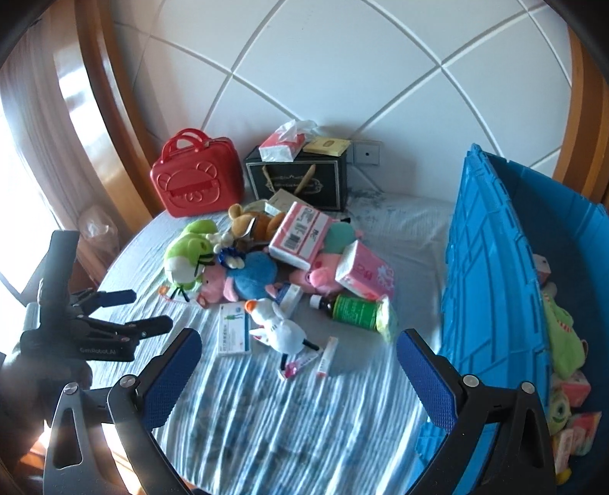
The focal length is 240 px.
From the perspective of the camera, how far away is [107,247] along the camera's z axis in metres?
1.203

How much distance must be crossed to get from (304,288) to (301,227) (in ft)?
0.416

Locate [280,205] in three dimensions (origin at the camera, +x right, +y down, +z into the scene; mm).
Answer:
(-66, -117, 648)

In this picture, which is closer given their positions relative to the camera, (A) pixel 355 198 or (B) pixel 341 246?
(B) pixel 341 246

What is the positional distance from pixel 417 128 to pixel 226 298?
0.693 m

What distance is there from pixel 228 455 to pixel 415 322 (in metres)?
0.447

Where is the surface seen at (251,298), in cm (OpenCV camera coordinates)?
(-11.3, 10.7, 48.5)

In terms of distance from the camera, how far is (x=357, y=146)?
0.668 meters

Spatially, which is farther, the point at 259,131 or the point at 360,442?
the point at 259,131

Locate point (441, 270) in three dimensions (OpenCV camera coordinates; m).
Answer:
(0.334, 0.052, 0.505)

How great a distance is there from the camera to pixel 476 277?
9.24 inches

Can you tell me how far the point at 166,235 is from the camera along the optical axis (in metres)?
0.761

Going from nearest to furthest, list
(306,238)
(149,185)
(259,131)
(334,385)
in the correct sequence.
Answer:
(334,385) < (306,238) < (259,131) < (149,185)

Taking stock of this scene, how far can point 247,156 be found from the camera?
0.661 m

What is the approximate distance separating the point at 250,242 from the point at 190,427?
0.423m

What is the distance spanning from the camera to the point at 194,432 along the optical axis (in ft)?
1.020

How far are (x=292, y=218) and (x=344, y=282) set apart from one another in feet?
0.542

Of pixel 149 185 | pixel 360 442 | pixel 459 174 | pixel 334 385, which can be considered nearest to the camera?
pixel 360 442

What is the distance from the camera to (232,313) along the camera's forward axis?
491mm

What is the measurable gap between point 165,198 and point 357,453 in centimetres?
89.4

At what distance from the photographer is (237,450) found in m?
0.289

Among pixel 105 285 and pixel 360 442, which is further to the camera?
pixel 105 285

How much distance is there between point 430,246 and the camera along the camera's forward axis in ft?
1.859
